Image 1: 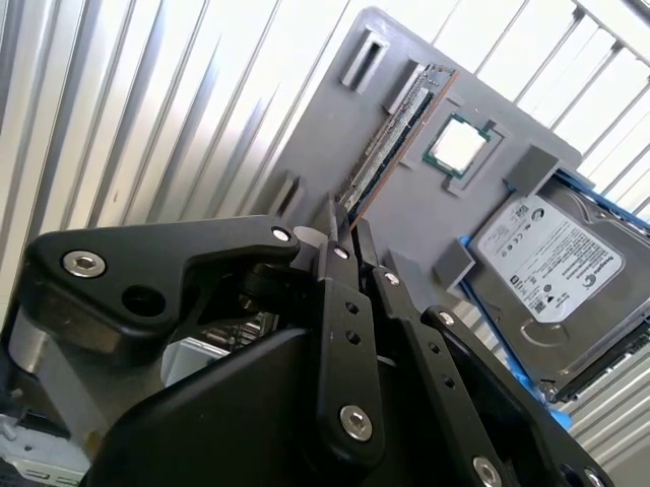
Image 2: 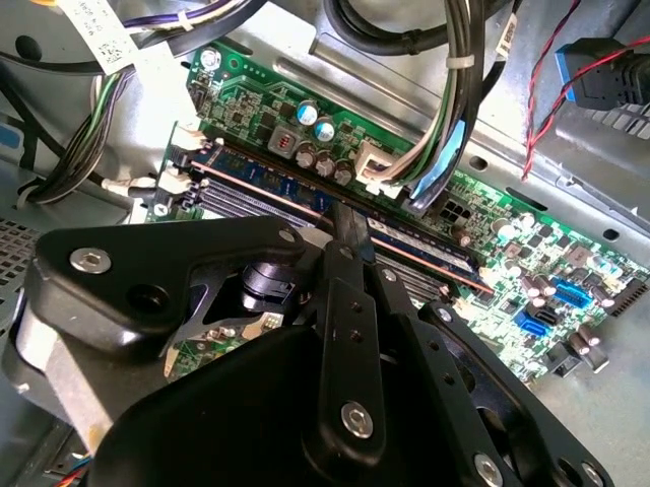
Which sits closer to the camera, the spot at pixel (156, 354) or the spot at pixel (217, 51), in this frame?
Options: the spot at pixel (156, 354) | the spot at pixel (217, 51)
the spot at pixel (156, 354)
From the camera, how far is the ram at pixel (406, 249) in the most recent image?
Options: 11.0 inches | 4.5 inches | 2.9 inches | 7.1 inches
7.1 inches
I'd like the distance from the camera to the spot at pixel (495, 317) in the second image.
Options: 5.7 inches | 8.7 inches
8.7 inches
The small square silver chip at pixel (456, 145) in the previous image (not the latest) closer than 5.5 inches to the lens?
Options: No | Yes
No
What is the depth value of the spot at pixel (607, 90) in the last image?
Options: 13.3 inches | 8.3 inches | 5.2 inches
5.2 inches
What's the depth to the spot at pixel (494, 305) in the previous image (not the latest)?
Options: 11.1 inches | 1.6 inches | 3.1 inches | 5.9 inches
11.1 inches
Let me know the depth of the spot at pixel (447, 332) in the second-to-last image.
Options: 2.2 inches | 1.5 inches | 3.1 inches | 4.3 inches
4.3 inches
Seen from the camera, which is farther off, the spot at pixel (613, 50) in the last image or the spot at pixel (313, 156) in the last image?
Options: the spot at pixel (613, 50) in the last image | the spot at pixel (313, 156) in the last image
the spot at pixel (313, 156) in the last image
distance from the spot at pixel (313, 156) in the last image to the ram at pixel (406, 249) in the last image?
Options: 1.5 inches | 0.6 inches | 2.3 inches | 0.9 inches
2.3 inches
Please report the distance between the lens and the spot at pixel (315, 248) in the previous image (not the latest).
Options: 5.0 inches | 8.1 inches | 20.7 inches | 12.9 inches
5.0 inches
